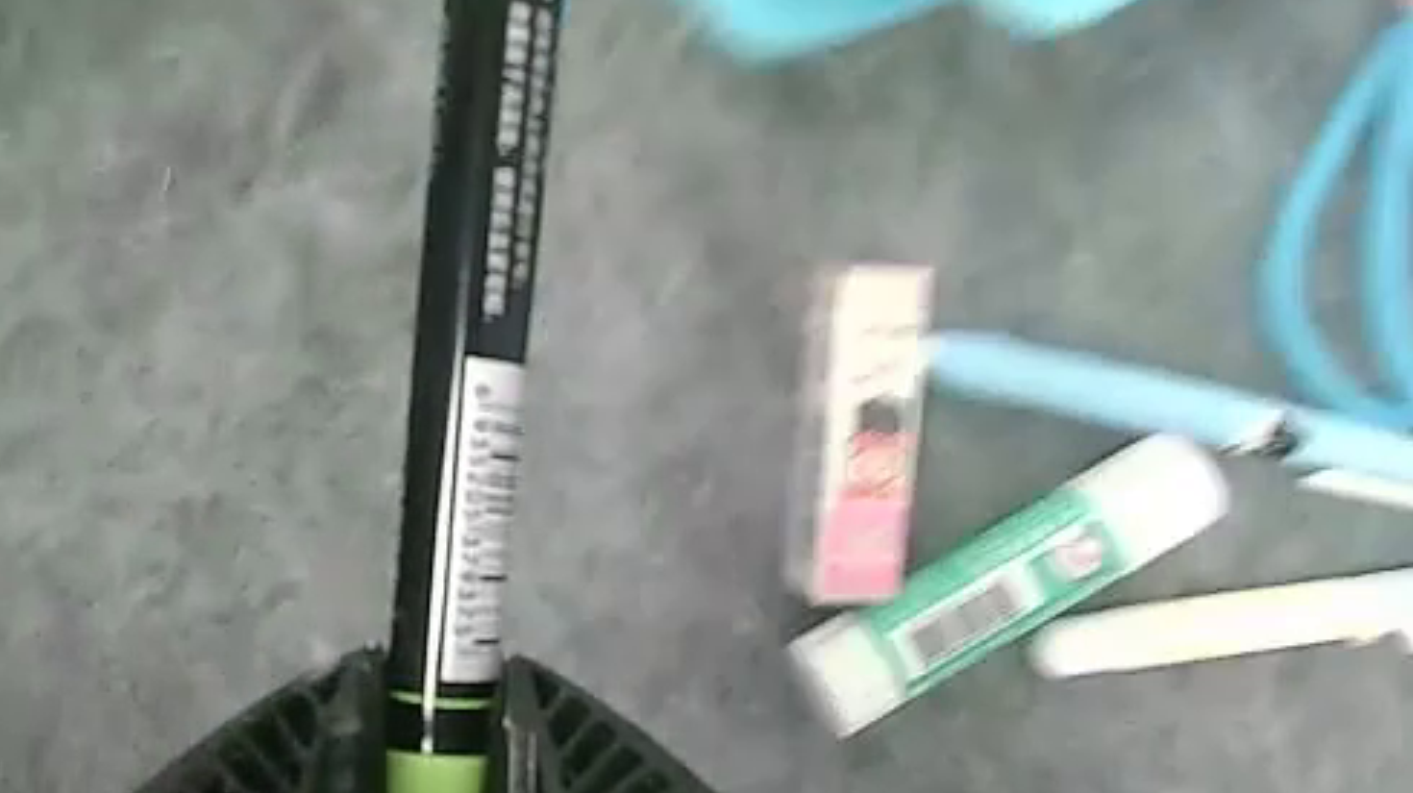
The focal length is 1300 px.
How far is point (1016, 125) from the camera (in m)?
0.24
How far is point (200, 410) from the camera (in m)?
0.22
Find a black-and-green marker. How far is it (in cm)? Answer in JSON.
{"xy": [480, 376], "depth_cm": 12.3}
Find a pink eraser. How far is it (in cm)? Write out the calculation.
Pixel: (863, 436)
Endpoints: (839, 604), (874, 263)
Apparent size = sqrt((874 - 839)**2 + (604 - 263)**2) = 343 px
Real size ~ 6.0 cm
Distance = focal length * real size / apparent size = 1300 * 6.0 / 343 = 22.7 cm
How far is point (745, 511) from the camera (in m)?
0.24
